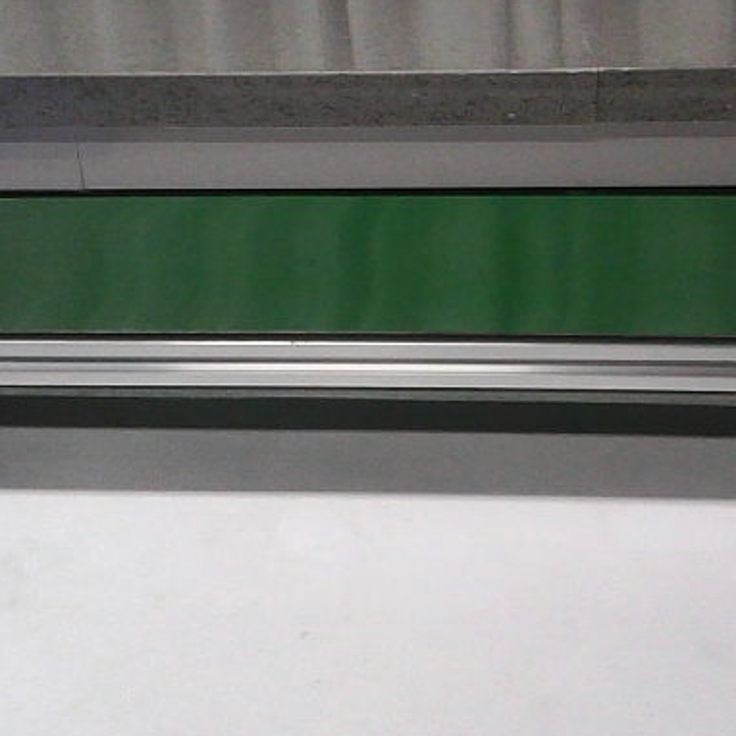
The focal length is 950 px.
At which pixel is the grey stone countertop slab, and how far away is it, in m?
(220, 43), 1.290 m
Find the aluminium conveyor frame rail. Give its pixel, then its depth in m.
(592, 367), 0.360 m
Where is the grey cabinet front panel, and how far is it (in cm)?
(642, 157), 67.9 cm
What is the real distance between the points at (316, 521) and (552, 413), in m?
0.12
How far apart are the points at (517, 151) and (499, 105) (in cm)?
4.5
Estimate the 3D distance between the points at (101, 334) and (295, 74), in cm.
33.1
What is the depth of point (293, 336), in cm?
36.3
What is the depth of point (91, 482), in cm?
38.9
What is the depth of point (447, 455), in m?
0.40
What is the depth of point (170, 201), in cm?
48.4
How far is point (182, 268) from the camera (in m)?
0.41
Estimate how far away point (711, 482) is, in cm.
38.2
